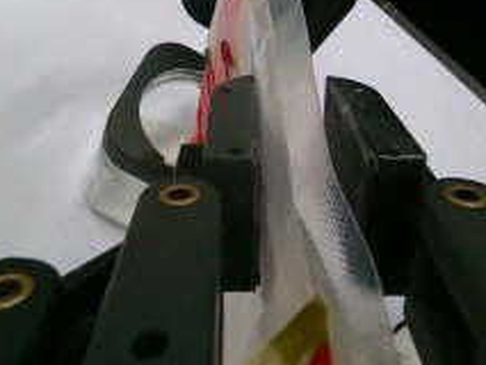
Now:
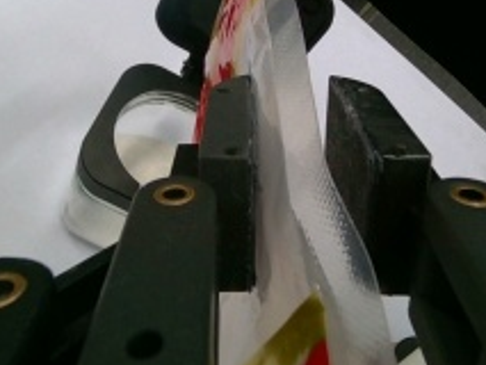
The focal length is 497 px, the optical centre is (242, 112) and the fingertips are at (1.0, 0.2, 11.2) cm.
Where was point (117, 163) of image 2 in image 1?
[142, 136]
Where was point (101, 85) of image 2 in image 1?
[126, 63]
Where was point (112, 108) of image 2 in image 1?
[138, 84]
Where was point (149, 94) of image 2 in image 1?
[173, 72]
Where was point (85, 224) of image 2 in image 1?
[109, 201]
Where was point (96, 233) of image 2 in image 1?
[119, 210]
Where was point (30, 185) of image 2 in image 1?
[54, 163]
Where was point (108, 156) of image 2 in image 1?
[133, 129]
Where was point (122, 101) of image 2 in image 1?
[147, 78]
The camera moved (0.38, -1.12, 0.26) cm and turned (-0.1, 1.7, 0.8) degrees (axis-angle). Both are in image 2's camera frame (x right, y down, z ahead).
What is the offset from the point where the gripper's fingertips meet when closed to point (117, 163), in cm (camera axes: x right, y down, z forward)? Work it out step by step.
In image 1: (142, 136)
Lens distortion: small
Without the rotation = (142, 136) rotated by (0.1, -1.7, -0.8) degrees = (127, 137)
Shift in y = 137 - 163 = -26 px
Pixels from centre = 137 - 112 = 25 px
Depth = (focal length × move down - pixels from centre × move ahead) / shift = (497 × (-1.12) - 25 × 0.26) / (-26) = (-556.64 - 6.5) / (-26) = -563.14 / (-26) = 21.7 cm
Right of the camera = (x - centre x) × depth / focal length = (117 - 242) × 21.7 / 497 = -5.5 cm
Down from the camera = (y - centre y) × depth / focal length = (163 - 112) × 21.7 / 497 = 2.2 cm
Offset = (right, down, depth) - fingertips = (-5.5, 2.2, 21.7) - (1.0, 0.2, 11.2) = (-6.5, 2.0, 10.5) cm
Between the fingers? no
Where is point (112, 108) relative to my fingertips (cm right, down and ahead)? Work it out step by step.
In image 1: (138, 84)
Lens distortion: small
Without the rotation = (138, 84) rotated by (0.1, -1.7, -0.8) degrees = (122, 85)
Shift in y = 85 - 108 = -23 px
Pixels from centre = 85 - 112 = -27 px
Depth = (focal length × move down - pixels from centre × move ahead) / shift = (497 × (-1.12) - (-27) × 0.26) / (-23) = (-556.64 - (-7.02)) / (-23) = -549.62 / (-23) = 23.9 cm
Right of the camera = (x - centre x) × depth / focal length = (112 - 242) × 23.9 / 497 = -6.3 cm
Down from the camera = (y - centre y) × depth / focal length = (108 - 112) × 23.9 / 497 = -0.2 cm
Offset = (right, down, depth) - fingertips = (-6.3, -0.2, 23.9) - (1.0, 0.2, 11.2) = (-7.3, -0.4, 12.7) cm
Between the fingers? no
